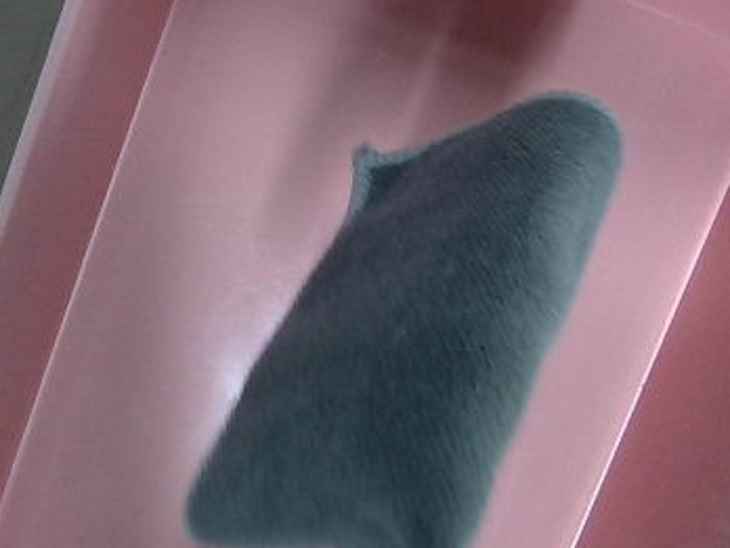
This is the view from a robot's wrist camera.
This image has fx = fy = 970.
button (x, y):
No button in this image
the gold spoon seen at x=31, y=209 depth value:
Not in view
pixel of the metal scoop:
No metal scoop visible
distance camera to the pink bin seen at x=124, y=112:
0.341 m
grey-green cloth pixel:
x=420, y=362
